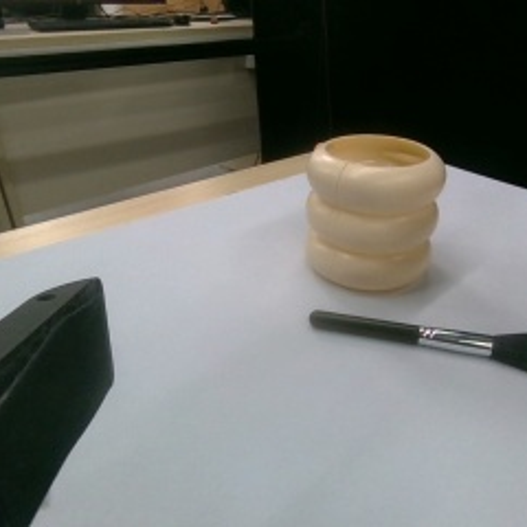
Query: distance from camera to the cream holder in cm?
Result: ~32.9 centimeters
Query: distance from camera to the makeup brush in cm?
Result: ~31.1 centimeters
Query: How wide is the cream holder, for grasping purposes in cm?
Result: ~9.6 centimeters
